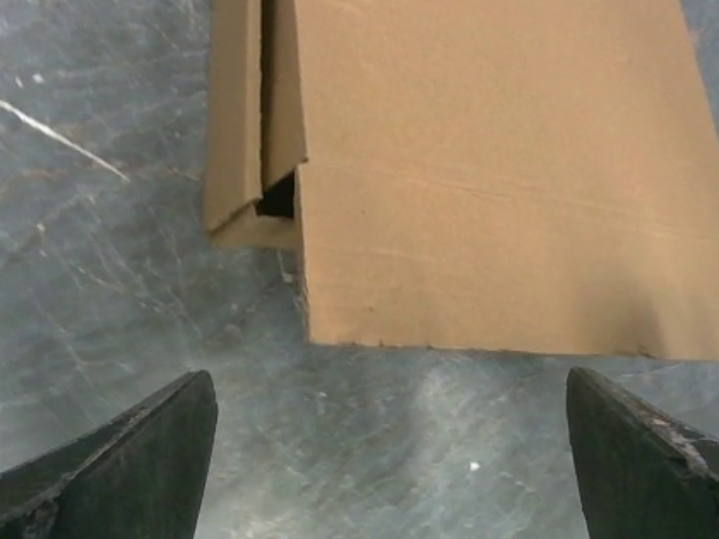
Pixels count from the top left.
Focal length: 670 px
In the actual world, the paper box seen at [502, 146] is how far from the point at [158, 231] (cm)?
14.6 cm
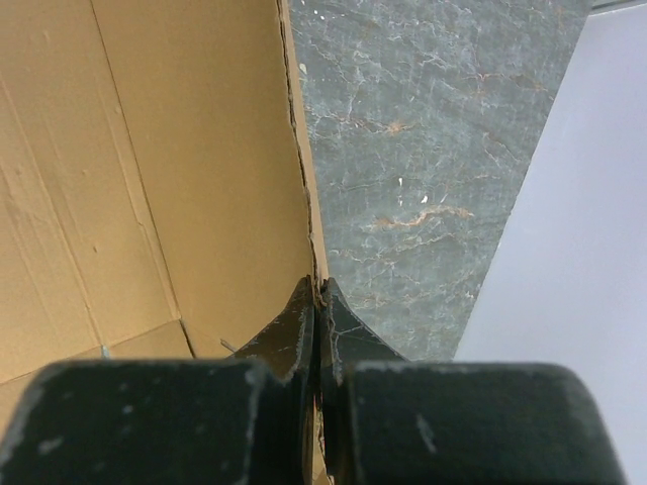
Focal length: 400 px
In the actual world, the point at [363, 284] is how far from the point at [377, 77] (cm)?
21.3 cm
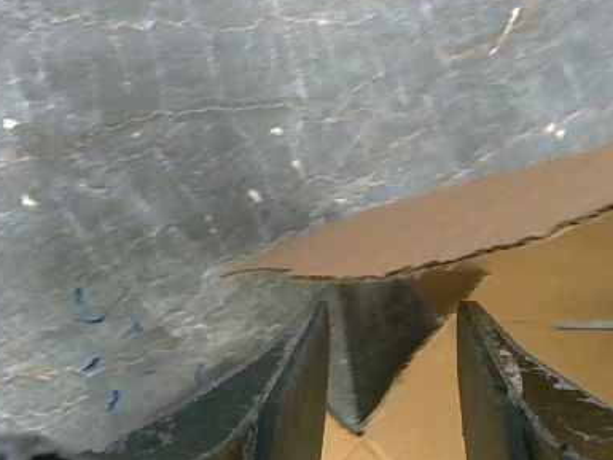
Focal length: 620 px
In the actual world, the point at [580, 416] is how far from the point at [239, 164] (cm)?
17.2 cm
